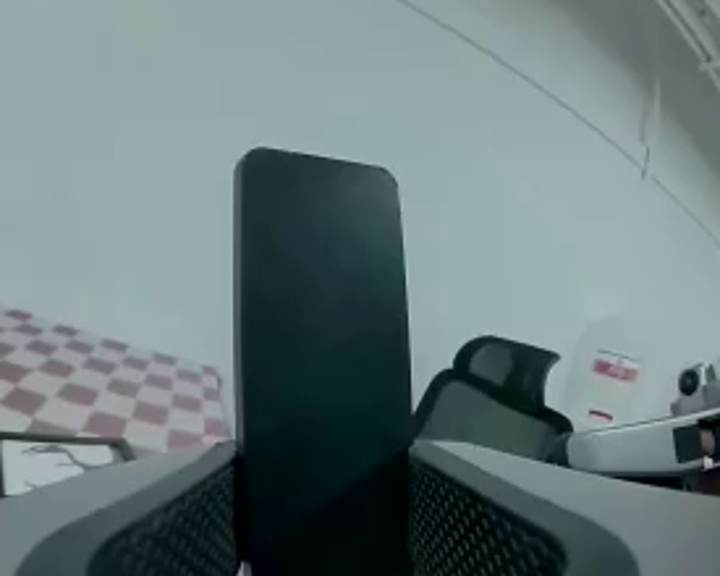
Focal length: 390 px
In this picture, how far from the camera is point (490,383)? Approximately 111.2 cm
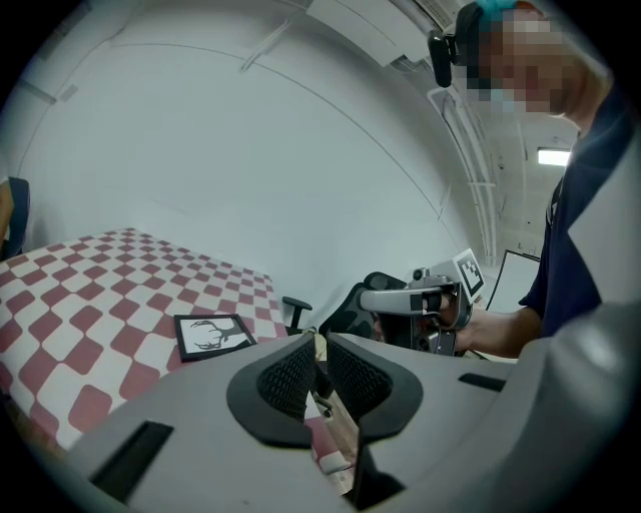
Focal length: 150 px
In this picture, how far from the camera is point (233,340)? Approximately 34.8 cm
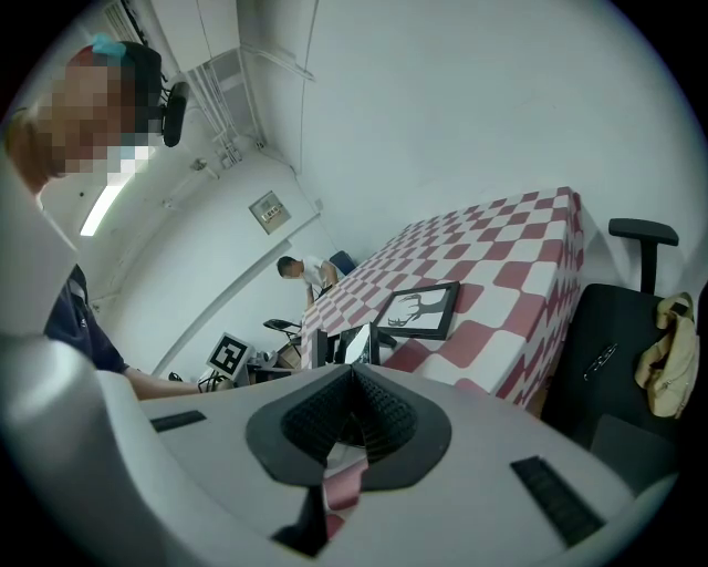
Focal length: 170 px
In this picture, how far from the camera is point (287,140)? Approximately 165.5 cm
